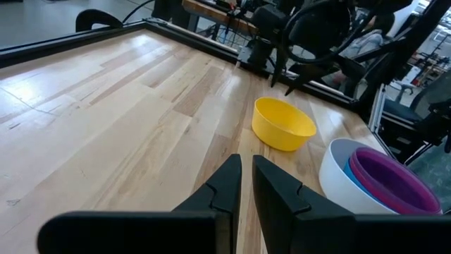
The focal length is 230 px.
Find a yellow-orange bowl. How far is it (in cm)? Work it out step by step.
Location: (277, 133)
Opposite edges: (254, 112), (308, 139)
Apparent span = √((308 - 254)² + (139 - 112)²) = 60 px
Actual span ≈ 10.2 cm
Distance = focal length · actual span / apparent span = 230 · 10.2 / 60 = 39.1 cm
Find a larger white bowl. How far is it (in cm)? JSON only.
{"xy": [343, 192], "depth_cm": 29.1}
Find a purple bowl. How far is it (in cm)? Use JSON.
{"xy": [385, 177], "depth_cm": 36.6}
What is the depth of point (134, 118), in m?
0.327
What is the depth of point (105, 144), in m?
0.269
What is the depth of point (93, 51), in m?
0.458
